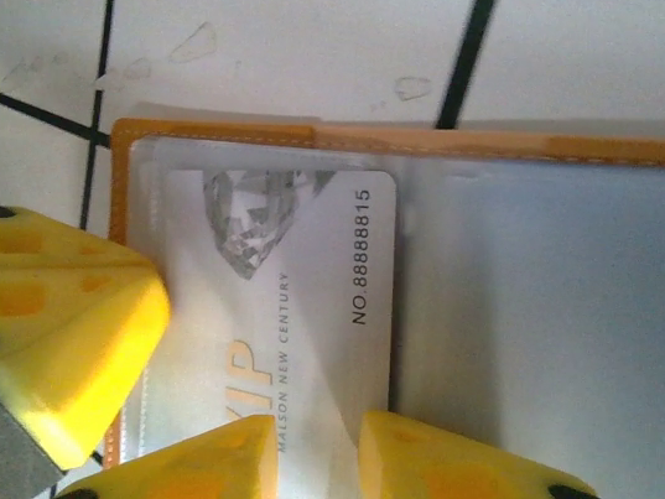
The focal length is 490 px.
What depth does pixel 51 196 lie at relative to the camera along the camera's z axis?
0.497ft

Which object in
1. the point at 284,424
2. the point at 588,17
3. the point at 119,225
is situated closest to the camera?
the point at 588,17

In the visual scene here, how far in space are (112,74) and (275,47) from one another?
0.056m

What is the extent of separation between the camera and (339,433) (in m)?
0.096

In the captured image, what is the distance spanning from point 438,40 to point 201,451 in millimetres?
78

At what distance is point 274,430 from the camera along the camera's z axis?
8.6cm

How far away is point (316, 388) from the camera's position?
0.319 ft

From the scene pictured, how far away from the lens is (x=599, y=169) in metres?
0.074

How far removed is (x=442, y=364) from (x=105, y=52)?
119 mm

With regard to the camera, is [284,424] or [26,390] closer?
[26,390]

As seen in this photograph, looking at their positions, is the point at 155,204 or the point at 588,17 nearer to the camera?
the point at 588,17

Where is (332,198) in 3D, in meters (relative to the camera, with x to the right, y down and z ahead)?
(0.000, -0.010, 0.093)

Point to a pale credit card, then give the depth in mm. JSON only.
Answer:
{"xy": [284, 316], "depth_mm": 99}

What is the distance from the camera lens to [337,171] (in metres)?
0.093

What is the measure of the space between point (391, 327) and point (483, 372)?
0.058ft

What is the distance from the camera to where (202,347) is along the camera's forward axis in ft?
0.360

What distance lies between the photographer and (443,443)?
76 millimetres

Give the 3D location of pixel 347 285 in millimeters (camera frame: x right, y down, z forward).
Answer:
(3, 7, 93)
